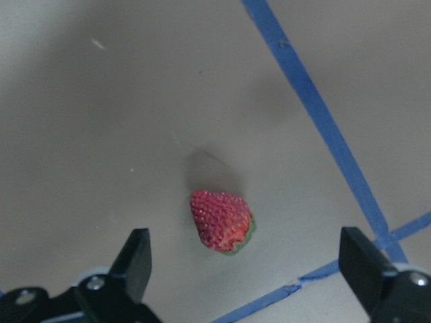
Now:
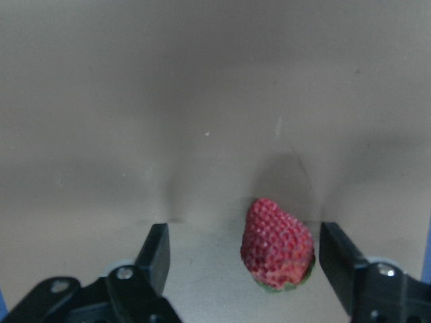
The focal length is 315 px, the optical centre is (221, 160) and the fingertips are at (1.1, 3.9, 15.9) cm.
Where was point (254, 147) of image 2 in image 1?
[169, 160]
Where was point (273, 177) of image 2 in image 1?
[195, 173]
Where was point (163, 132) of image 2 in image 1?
[103, 184]
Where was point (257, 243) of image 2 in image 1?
[201, 228]
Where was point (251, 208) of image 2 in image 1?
[190, 204]
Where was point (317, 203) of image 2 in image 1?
[239, 173]
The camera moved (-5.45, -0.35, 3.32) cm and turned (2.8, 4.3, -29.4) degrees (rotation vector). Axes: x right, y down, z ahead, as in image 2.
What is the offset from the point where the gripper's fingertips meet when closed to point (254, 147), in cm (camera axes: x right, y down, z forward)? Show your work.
In image 1: (169, 160)
Lens distortion: small
Corrected for the turn = (169, 160) rotated by (-2.8, -4.3, 29.4) degrees = (148, 143)
Shift in x = 148 − 254 = -106 px
Pixels from centre = 148 − 221 = -73 px
Depth = (focal length × move right − pixels from centre × move ahead) / shift = (315 × (-5.45) − (-73) × 3.32) / (-106) = (-1716.75 − (-242.36)) / (-106) = -1474.39 / (-106) = 13.9 cm
Right of the camera = (x − centre x) × depth / focal length = (254 − 221) × 13.9 / 315 = 1.5 cm
Down from the camera = (y − centre y) × depth / focal length = (147 − 160) × 13.9 / 315 = -0.6 cm
Offset = (right, down, depth) − fingertips = (1.5, -0.6, 13.9) − (1.1, 3.9, 15.9) = (0.4, -4.5, -2.0) cm
Between the fingers? no
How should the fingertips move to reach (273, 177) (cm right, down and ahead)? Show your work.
In image 1: (195, 173)
Lens distortion: small
Corrected for the turn = (195, 173) rotated by (-2.8, -4.3, 29.4) degrees = (165, 167)
Shift in x = 165 − 273 = -108 px
Pixels from centre = 165 − 221 = -56 px
Depth = (focal length × move right − pixels from centre × move ahead) / shift = (315 × (-5.45) − (-56) × 3.32) / (-108) = (-1716.75 − (-185.92)) / (-108) = -1530.83 / (-108) = 14.2 cm
Right of the camera = (x − centre x) × depth / focal length = (273 − 221) × 14.2 / 315 = 2.3 cm
Down from the camera = (y − centre y) × depth / focal length = (177 − 160) × 14.2 / 315 = 0.8 cm
Offset = (right, down, depth) − fingertips = (2.3, 0.8, 14.2) − (1.1, 3.9, 15.9) = (1.2, -3.1, -1.7) cm
Between the fingers? no
